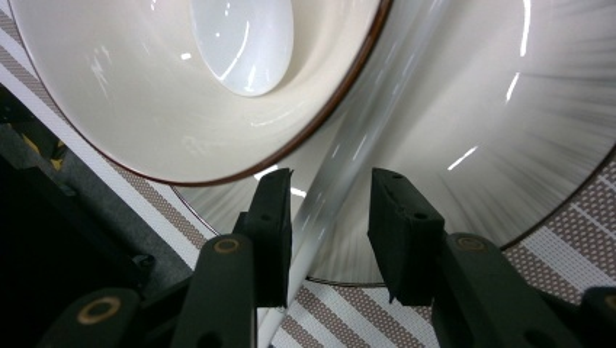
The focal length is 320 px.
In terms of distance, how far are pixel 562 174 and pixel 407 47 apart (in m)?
0.066

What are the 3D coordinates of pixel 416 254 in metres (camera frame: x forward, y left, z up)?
(0.072, -0.025, -0.019)

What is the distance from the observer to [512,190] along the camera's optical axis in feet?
0.347

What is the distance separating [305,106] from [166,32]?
66 millimetres

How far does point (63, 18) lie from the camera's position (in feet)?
0.342

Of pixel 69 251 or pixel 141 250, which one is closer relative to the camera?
pixel 69 251

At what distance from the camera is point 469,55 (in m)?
0.112

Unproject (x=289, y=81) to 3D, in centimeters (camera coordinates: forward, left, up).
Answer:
(12.3, 0.7, 3.6)

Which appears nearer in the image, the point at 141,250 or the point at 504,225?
the point at 504,225

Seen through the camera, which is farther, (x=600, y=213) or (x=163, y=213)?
(x=163, y=213)

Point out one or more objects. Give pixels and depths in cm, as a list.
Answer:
- white rod [342, 167]: 12.0 cm
- plate [472, 109]: 11.5 cm
- placemat [573, 232]: 12.1 cm
- bowl [138, 93]: 11.2 cm
- white spoon [243, 39]: 11.8 cm

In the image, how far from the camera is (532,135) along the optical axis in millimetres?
104

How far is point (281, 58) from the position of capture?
0.380 feet

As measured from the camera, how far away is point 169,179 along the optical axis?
87 millimetres

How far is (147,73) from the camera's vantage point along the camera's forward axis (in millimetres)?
119

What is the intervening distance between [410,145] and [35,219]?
4.843 ft

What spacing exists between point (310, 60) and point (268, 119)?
2.8 centimetres

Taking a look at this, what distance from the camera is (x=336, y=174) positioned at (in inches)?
4.81
